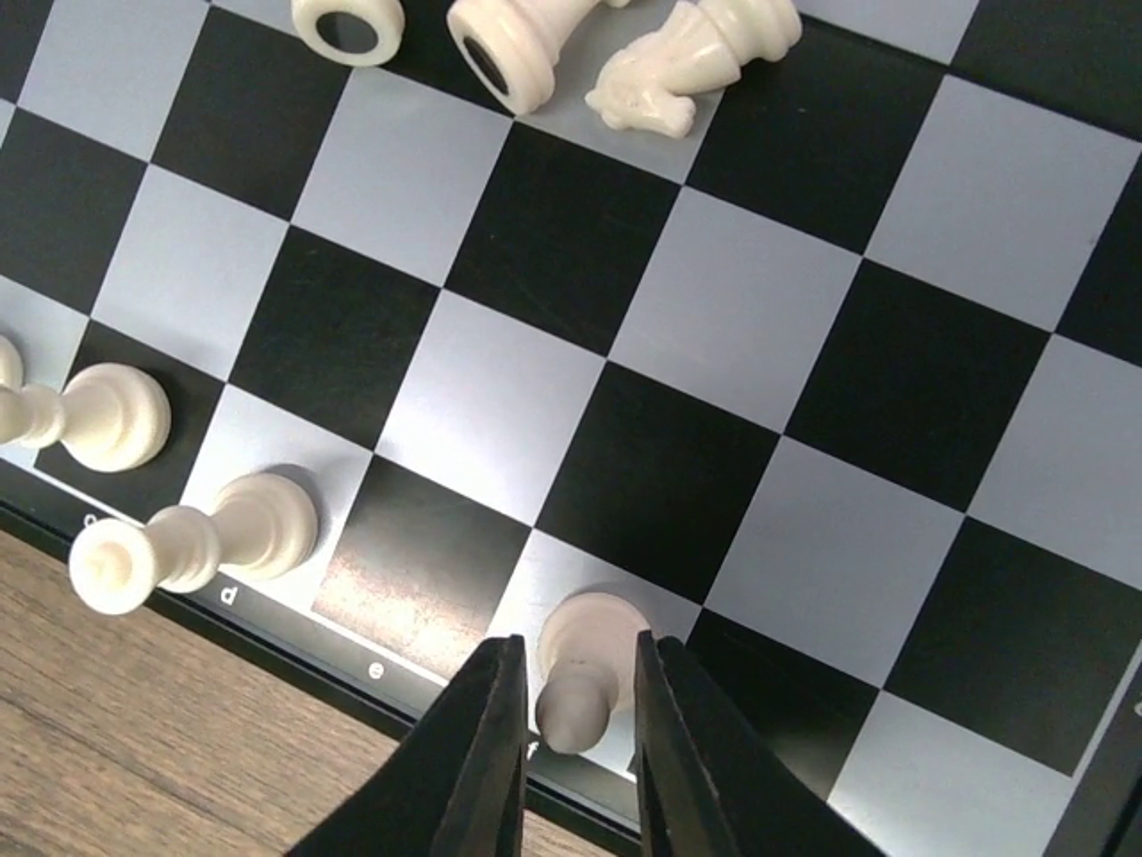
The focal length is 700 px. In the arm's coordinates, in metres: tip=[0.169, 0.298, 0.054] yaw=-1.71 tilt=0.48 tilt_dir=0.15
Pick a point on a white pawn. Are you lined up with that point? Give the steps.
White pawn: at (589, 638)
Going straight down, the gripper lands at: (579, 679)
Gap right in the image ≈ 0.000 m
Gap up in the image ≈ 0.002 m
Image right, in the arm's axes = (cos(yaw), sin(yaw)) = (cos(-1.71), sin(-1.71)) = (-0.139, -0.990)
Image up, in the arm's axes = (-sin(yaw), cos(yaw)) = (0.990, -0.139)
Move = gap right · image right + gap up · image up = 0.000 · (-0.139, -0.990) + 0.002 · (0.990, -0.139) = (0.002, 0.000) m
New position = tip + move = (0.169, 0.298) + (0.002, 0.000) = (0.171, 0.298) m
Length of the move = √(0.002² + 0.000²) = 0.002 m
Lined up (within 0.02 m)? 0.002 < 0.02, so yes
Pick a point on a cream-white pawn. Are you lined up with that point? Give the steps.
Cream-white pawn: at (259, 531)
Going straight down, the gripper lands at: (579, 679)
Gap right in the image ≈ -0.055 m
Gap up in the image ≈ 0.018 m
Image right, in the arm's axes = (cos(yaw), sin(yaw)) = (cos(-1.71), sin(-1.71)) = (-0.139, -0.990)
Image up, in the arm's axes = (-sin(yaw), cos(yaw)) = (0.990, -0.139)
Move = gap right · image right + gap up · image up = -0.055 · (-0.139, -0.990) + 0.018 · (0.990, -0.139) = (0.025, 0.052) m
New position = tip + move = (0.169, 0.298) + (0.025, 0.052) = (0.194, 0.350) m
Length of the move = √(0.025² + 0.052²) = 0.058 m
Lined up (within 0.02 m)? 0.058 ≥ 0.02, so no
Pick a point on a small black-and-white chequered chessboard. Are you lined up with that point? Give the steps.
Small black-and-white chequered chessboard: at (782, 375)
Going straight down, the gripper lands at: (579, 679)
Gap right in the image ≈ 0.030 m
Gap up in the image ≈ 0.044 m
Image right, in the arm's axes = (cos(yaw), sin(yaw)) = (cos(-1.71), sin(-1.71)) = (-0.139, -0.990)
Image up, in the arm's axes = (-sin(yaw), cos(yaw)) = (0.990, -0.139)
Move = gap right · image right + gap up · image up = 0.030 · (-0.139, -0.990) + 0.044 · (0.990, -0.139) = (0.039, -0.036) m
New position = tip + move = (0.169, 0.298) + (0.039, -0.036) = (0.208, 0.262) m
Length of the move = √(0.039² + (-0.036)²) = 0.053 m
Lined up (within 0.02 m)? 0.053 ≥ 0.02, so no
